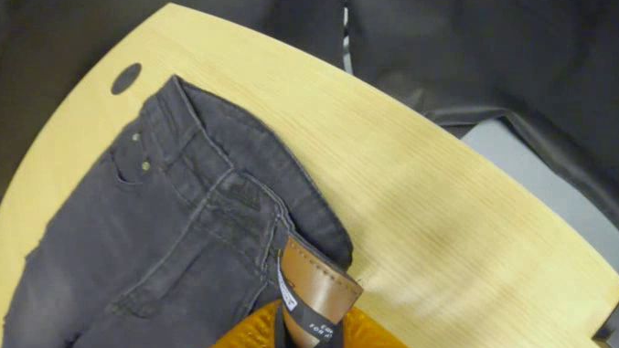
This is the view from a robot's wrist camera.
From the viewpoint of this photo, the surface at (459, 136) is 1.03 metres away.
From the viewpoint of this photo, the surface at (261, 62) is 0.26 metres away.
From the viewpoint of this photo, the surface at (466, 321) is 0.14 metres away.
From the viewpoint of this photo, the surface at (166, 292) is 0.17 metres away.
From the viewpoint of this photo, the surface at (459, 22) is 0.61 metres away.
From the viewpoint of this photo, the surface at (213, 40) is 0.29 metres away.
